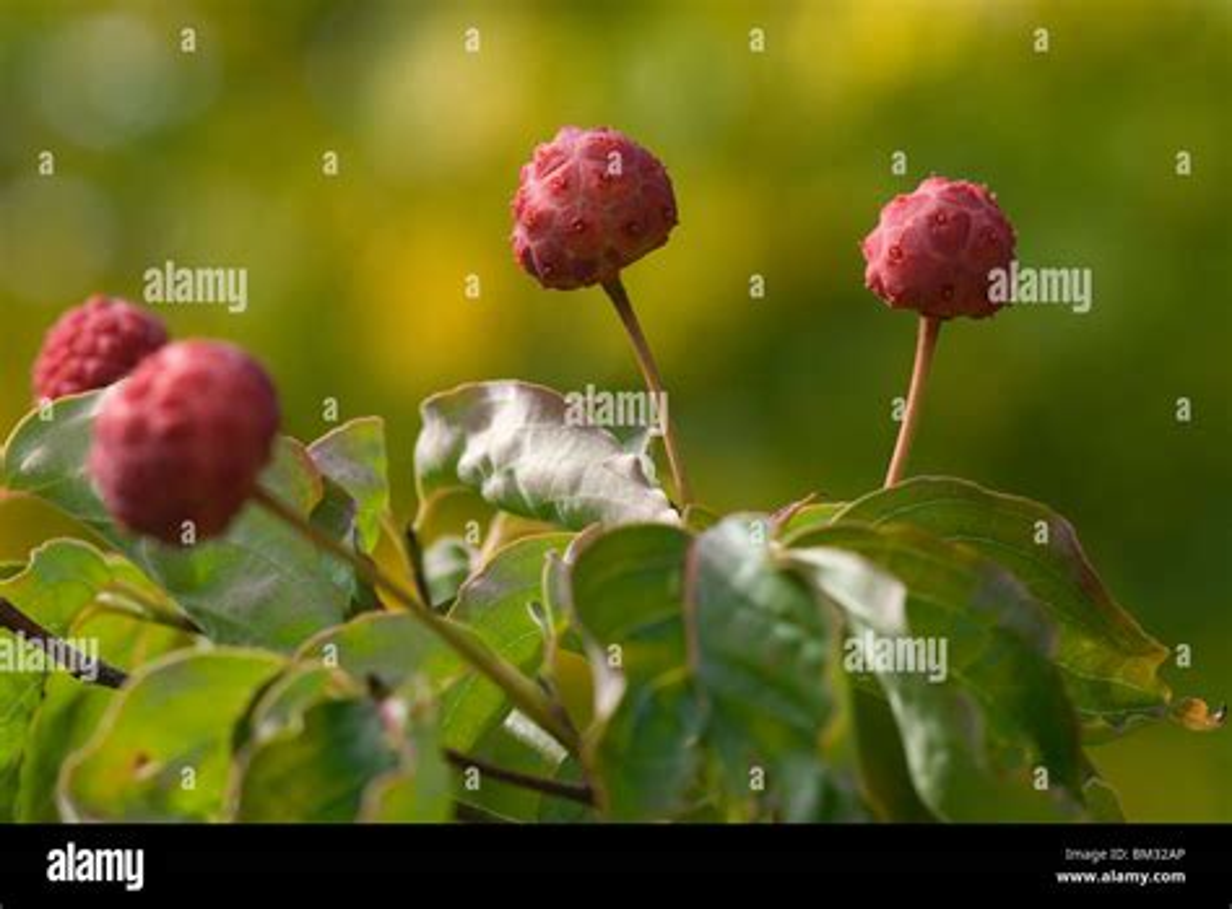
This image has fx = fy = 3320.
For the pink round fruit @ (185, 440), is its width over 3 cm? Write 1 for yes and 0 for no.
0
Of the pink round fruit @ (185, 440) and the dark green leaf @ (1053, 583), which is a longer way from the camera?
the dark green leaf
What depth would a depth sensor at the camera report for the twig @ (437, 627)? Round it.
37 cm
